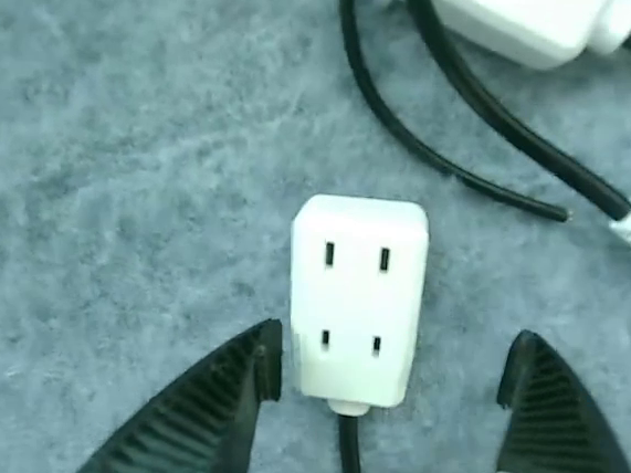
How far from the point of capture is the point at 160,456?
0.268 feet

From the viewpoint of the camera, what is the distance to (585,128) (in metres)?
0.115

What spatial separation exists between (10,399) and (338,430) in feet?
0.349

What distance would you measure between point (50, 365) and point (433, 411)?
4.58 inches

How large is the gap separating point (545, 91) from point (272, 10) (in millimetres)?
67

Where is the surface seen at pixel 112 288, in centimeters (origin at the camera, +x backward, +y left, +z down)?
(-14.5, 5.9, 1.5)

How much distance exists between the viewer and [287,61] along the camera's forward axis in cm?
12.4

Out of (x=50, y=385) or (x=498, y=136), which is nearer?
(x=498, y=136)

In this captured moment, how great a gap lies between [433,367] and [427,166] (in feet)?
0.176

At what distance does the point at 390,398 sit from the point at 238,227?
60 millimetres

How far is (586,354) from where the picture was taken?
12.6cm

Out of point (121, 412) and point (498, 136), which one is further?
point (121, 412)

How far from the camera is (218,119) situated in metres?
0.130

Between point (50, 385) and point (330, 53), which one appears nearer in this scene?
point (330, 53)

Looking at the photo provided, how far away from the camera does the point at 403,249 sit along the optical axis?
0.372 feet

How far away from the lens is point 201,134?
131 mm

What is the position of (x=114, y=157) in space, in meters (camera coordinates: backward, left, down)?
(-0.137, 0.055, -0.021)

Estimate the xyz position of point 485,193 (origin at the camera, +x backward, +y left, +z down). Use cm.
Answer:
(-12.1, -4.1, -1.0)

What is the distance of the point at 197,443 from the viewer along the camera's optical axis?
0.278 ft

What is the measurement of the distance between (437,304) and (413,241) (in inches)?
1.00

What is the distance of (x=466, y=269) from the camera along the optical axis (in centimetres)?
12.6
